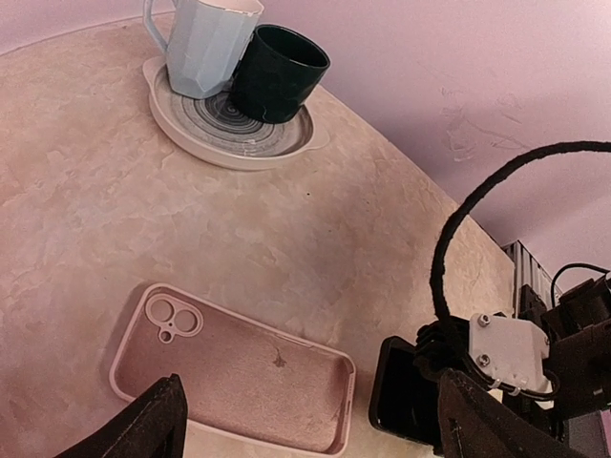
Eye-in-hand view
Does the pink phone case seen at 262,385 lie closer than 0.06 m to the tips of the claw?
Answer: nope
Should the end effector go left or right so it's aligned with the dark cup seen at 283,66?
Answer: left
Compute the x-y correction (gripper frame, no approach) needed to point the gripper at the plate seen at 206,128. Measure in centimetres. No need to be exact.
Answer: left 10 cm, up 4 cm
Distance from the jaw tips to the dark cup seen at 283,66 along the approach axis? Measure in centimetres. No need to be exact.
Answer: 27 cm
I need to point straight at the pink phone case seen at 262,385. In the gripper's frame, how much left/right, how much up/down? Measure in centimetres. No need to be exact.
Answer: left 3 cm, down 10 cm
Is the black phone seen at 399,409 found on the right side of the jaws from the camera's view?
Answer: yep
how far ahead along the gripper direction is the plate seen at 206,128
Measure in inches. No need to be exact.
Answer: 10 in
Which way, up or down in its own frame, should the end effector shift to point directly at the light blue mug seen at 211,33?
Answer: up
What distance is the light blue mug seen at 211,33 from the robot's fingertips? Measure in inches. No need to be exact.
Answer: 11 in
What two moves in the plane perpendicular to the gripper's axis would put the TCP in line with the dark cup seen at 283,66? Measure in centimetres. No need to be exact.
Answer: left 2 cm, up 10 cm
